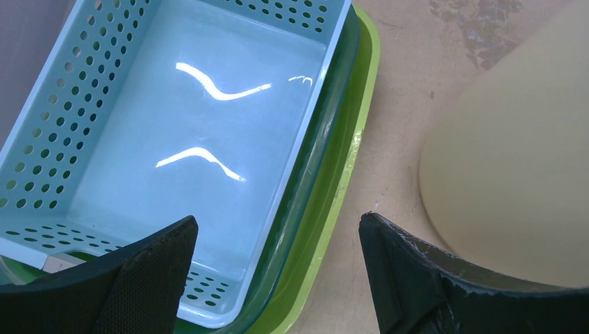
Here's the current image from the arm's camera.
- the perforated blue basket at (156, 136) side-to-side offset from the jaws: left by 14.1cm
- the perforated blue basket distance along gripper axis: 15.4cm
